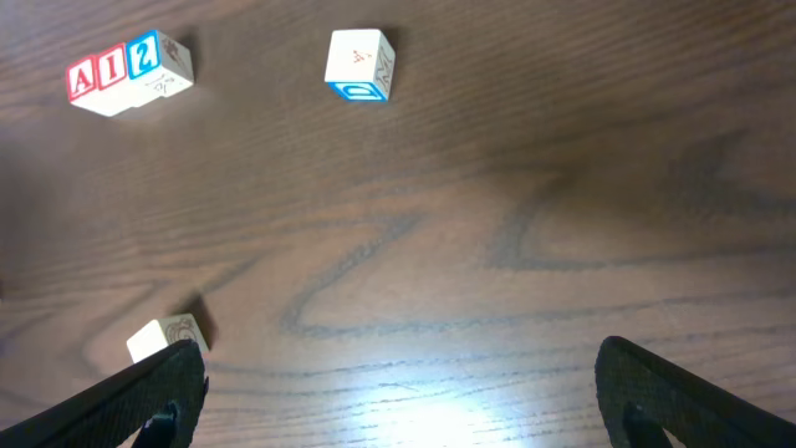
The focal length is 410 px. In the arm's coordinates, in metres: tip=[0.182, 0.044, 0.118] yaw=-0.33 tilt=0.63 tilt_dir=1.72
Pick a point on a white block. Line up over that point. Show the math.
White block: pixel (361, 64)
Spot straight below the gripper: (472, 315)
Error right in the image ≈ -0.053 m
Error up in the image ≈ 0.137 m
Image right, in the arm's axes = (cos(yaw), sin(yaw)) = (cos(-0.33), sin(-0.33)) = (0.946, -0.324)
Image up, in the arm's axes = (-sin(yaw), cos(yaw)) = (0.324, 0.946)
Move = error right × image right + error up × image up = -0.053 × (0.946, -0.324) + 0.137 × (0.324, 0.946) = (-0.006, 0.147) m
New position = tip + move = (0.182, 0.044) + (-0.006, 0.147) = (0.176, 0.191) m
Length of the move = √((-0.006)² + 0.147²) = 0.147 m
Lined up already (within 0.02 m)? 0.147 ≥ 0.02, so no
